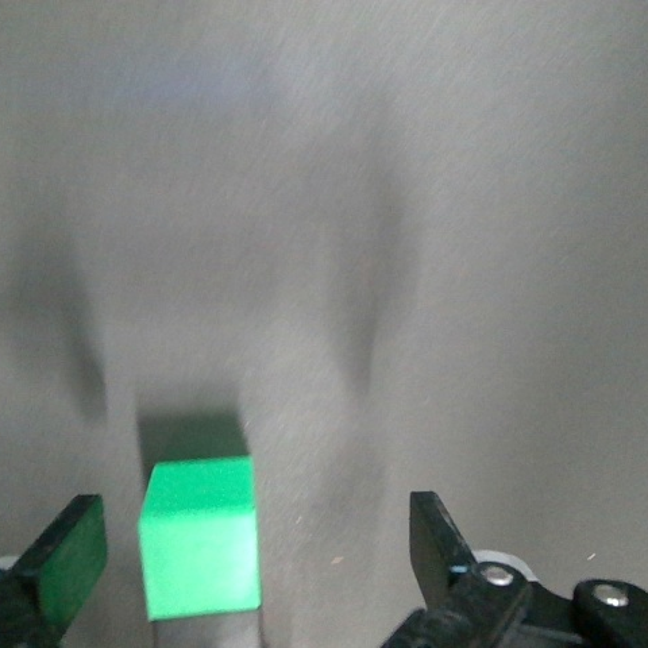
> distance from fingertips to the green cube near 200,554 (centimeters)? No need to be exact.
2 cm
